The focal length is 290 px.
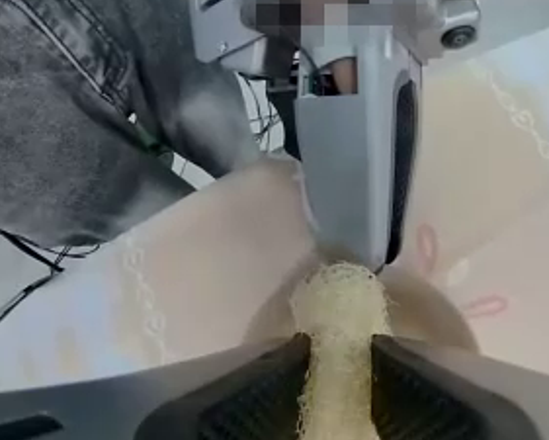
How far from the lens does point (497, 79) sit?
18.4 cm

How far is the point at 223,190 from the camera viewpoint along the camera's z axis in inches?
8.58

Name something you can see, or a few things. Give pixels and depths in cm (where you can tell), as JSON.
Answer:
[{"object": "bowl", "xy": [450, 311], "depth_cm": 15.9}, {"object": "pale yellow mesh scrubber", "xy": [338, 374]}]

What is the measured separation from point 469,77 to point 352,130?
180 millimetres

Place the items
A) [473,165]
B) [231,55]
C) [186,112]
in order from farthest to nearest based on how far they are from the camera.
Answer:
1. [186,112]
2. [473,165]
3. [231,55]

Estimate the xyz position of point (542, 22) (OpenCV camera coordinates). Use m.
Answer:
(1.393, -1.073, 0.964)

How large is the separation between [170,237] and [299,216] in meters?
0.098

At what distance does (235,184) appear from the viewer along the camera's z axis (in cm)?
21.7

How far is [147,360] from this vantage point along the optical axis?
0.205 m

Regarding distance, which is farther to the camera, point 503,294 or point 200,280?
point 200,280

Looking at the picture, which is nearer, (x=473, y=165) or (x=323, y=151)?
(x=323, y=151)

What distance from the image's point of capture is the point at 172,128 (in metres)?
0.354

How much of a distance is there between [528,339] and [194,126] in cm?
39.4

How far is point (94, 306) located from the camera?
0.749 ft

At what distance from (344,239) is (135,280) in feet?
0.562

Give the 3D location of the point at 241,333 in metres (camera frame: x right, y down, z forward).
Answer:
(-0.023, 0.074, 0.192)

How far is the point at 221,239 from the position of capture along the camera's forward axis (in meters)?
0.210

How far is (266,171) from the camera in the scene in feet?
0.699
